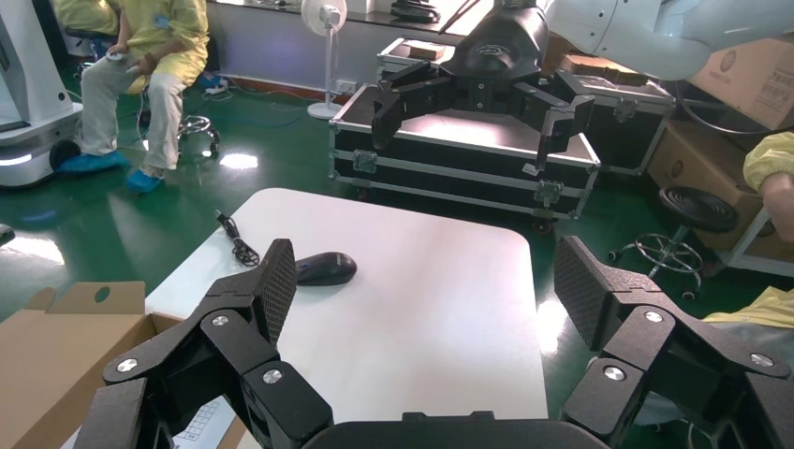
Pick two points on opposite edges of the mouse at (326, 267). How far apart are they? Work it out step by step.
Physical size ≈ 5.4 cm
Opposite edges: (326, 252), (326, 285)
Size in pixels = 285 - 252 = 33 px
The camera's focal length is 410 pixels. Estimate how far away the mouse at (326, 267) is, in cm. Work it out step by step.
Depth = focal length × physical size / size in pixels = 410 × 5.4 / 33 = 67.1 cm
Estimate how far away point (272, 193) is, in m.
0.876
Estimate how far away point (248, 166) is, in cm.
245.8
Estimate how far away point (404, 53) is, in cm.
245.8
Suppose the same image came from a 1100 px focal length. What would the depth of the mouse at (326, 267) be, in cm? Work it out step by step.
Depth = focal length × physical size / size in pixels = 1100 × 5.4 / 33 = 180.0 cm
